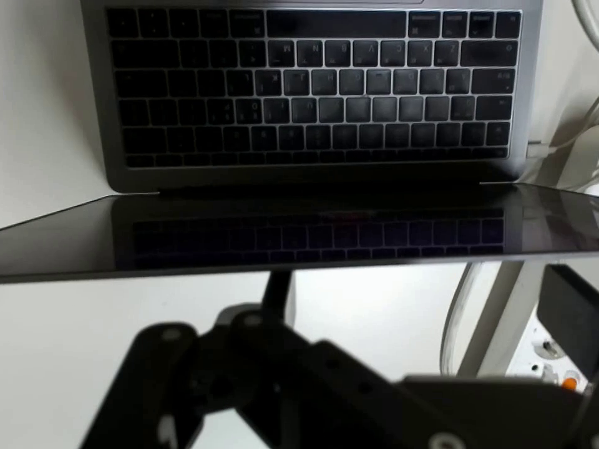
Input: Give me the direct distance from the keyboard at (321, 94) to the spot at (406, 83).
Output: 0.060 metres
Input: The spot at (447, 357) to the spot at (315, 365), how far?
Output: 0.332 metres
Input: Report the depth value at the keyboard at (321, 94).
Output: 0.317 metres
